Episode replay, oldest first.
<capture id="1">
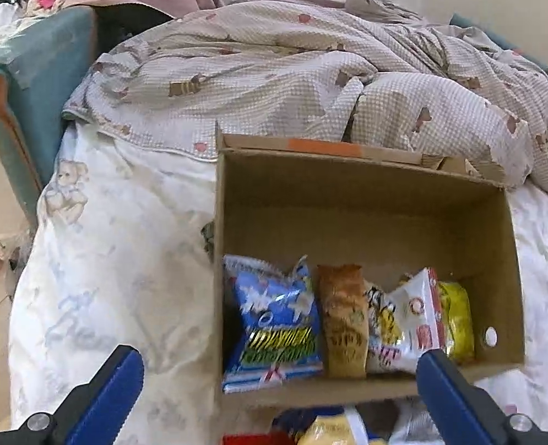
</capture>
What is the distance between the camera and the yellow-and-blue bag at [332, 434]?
Roughly 185 mm.
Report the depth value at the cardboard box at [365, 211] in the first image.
Roughly 358 mm.
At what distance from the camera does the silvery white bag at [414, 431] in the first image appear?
Roughly 207 mm.
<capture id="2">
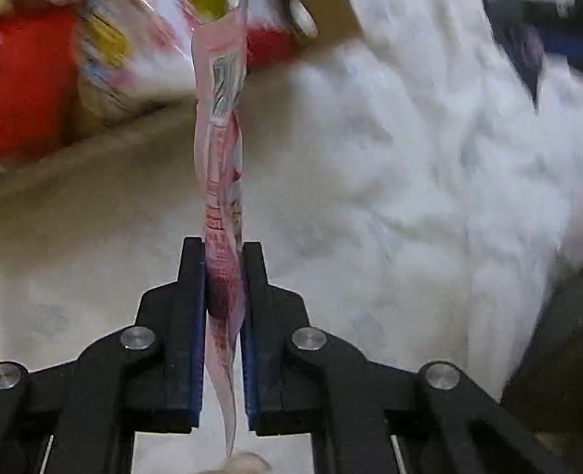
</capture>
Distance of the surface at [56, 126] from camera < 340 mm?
Yep.
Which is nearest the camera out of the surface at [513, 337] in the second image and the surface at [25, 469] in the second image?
The surface at [25, 469] in the second image.
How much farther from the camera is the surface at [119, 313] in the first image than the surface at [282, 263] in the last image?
42 mm.
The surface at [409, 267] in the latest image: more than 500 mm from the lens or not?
Nope.
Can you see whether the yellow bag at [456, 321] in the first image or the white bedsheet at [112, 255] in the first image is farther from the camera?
The white bedsheet.
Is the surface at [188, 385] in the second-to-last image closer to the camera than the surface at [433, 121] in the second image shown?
Yep.
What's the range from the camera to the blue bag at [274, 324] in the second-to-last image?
Roughly 252 mm.
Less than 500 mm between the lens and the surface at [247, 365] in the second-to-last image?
Yep.
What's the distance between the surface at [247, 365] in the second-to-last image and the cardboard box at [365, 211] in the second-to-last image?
Roughly 207 mm.
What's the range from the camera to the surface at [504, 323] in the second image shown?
Roughly 298 mm.
